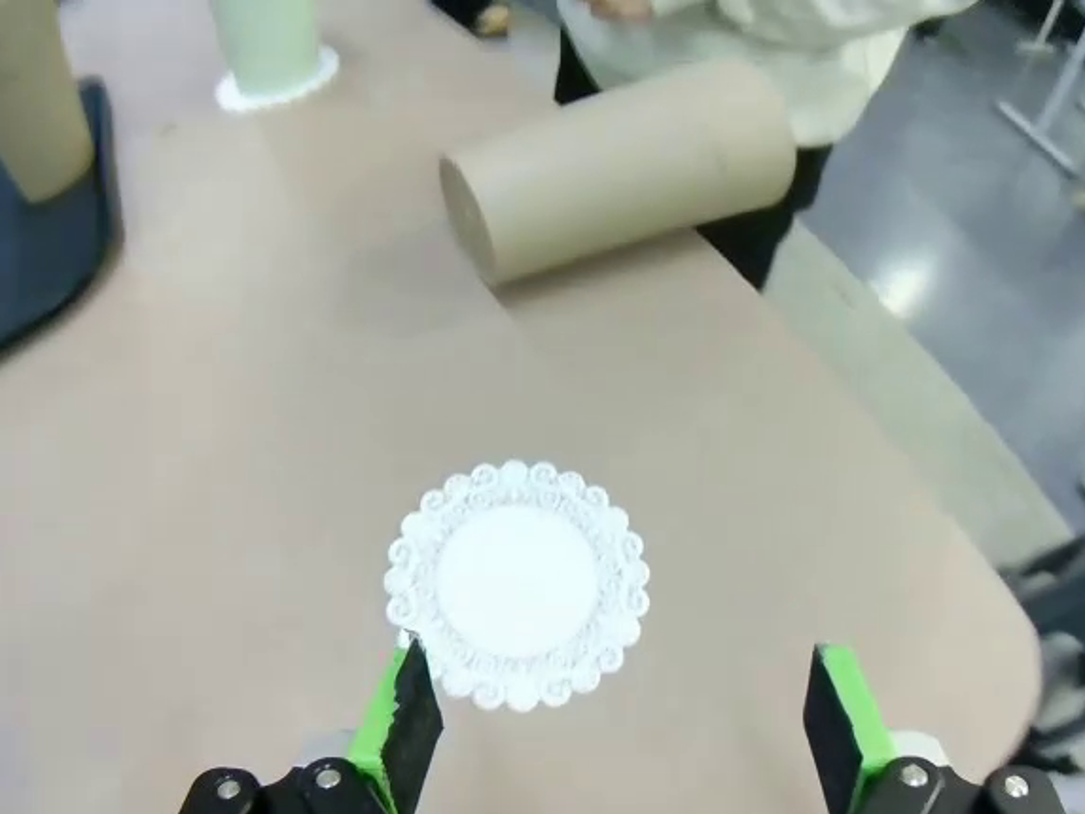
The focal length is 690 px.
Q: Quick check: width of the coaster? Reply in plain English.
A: For the coaster, the width is 9.7 centimetres.
